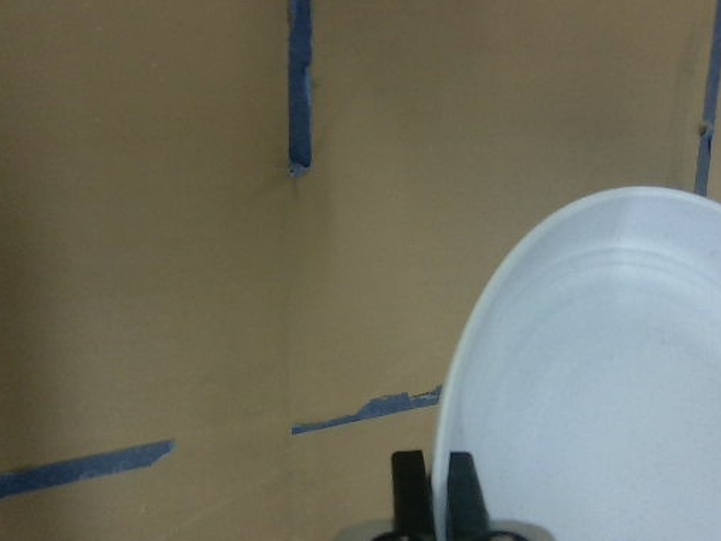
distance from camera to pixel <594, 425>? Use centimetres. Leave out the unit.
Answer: 20.0
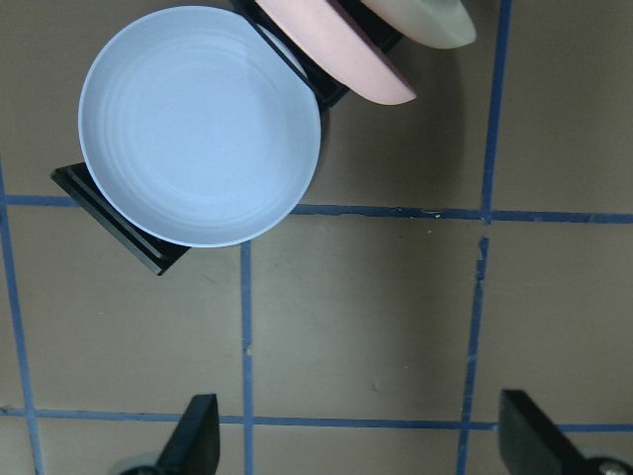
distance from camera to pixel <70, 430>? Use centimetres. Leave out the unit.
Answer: 51.2
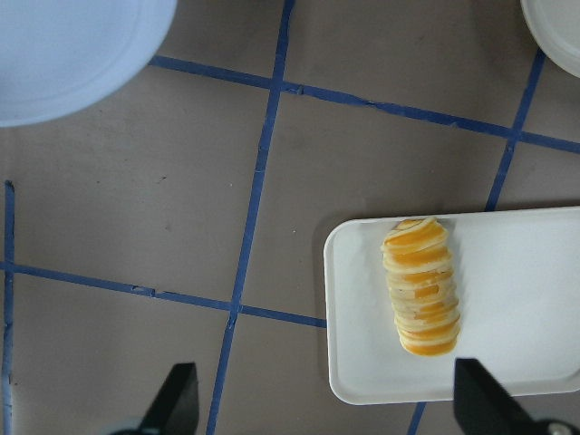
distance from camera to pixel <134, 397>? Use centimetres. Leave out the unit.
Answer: 48.6
